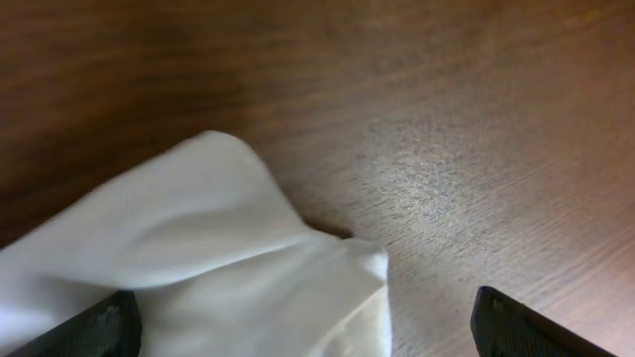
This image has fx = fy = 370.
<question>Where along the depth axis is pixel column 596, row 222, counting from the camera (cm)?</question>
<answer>Approximately 24.5 centimeters.</answer>
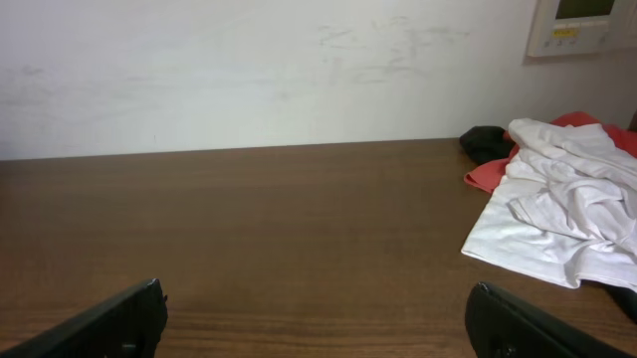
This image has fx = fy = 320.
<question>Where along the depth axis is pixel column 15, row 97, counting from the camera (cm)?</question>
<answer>Approximately 60.9 centimeters.</answer>
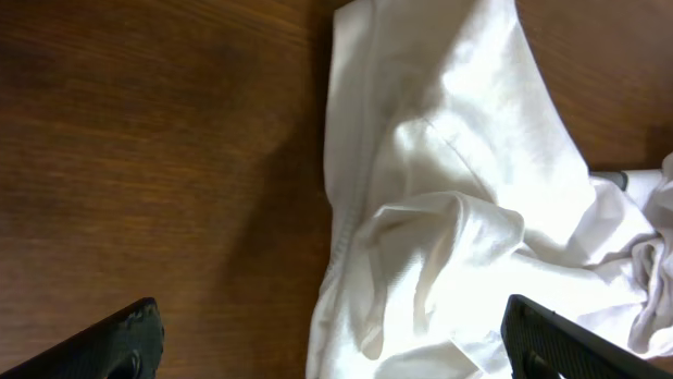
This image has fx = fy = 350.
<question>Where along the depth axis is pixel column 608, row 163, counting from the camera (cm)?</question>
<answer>Approximately 24.3 centimeters.</answer>
